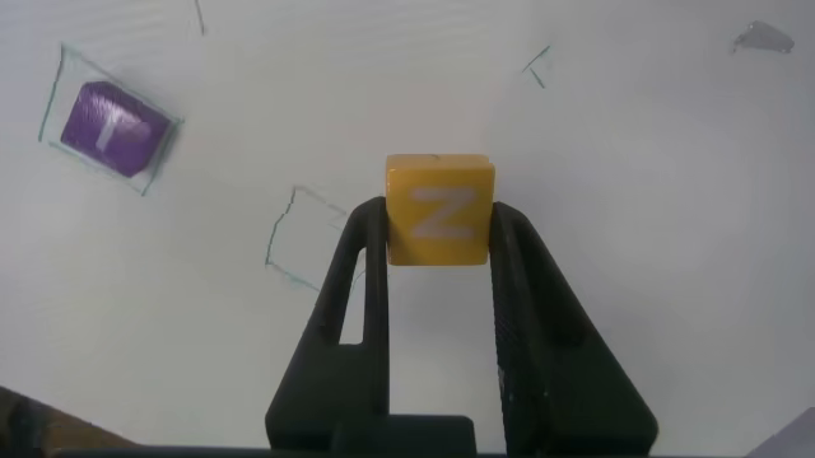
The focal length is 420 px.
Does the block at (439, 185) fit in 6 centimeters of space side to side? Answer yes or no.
yes
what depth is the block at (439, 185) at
~113 millimeters
